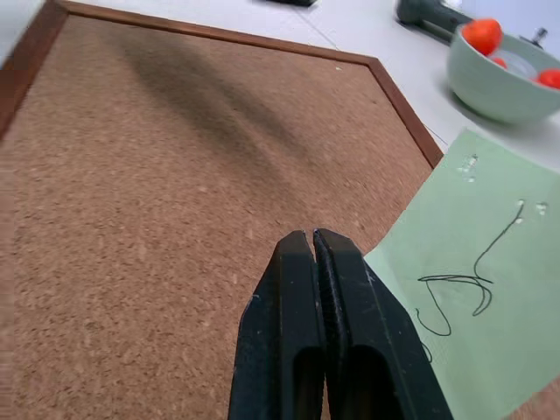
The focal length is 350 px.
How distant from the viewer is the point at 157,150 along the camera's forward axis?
0.186 meters

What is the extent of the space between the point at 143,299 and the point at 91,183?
6.6 cm

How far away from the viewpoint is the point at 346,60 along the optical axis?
12.85 inches

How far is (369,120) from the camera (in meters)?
0.268

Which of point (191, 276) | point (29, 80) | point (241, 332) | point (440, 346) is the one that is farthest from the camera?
point (29, 80)

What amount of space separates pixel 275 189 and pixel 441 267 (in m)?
0.103

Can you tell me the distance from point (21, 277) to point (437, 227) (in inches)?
5.84

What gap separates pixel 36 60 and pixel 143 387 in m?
0.206

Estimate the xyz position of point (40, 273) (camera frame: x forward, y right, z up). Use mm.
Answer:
(129, -89, -24)

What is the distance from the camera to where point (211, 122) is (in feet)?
0.701

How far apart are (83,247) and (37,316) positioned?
31 millimetres

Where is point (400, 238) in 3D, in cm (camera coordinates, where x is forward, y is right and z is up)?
(12.2, 4.5, -1.0)

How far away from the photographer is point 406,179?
230mm

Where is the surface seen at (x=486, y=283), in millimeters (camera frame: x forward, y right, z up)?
(93, 58, -20)

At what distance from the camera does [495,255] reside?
0.089 metres

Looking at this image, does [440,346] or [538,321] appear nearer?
[538,321]

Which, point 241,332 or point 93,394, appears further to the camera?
point 93,394

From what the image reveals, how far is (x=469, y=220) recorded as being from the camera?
0.319 feet

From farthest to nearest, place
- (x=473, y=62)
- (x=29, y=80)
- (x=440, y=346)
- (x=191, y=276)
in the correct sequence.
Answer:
(x=473, y=62) > (x=29, y=80) > (x=191, y=276) > (x=440, y=346)

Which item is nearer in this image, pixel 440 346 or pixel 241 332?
pixel 241 332

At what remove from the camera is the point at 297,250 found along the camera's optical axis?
8.1 cm

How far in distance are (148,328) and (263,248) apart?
0.202 feet

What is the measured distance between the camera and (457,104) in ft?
1.138
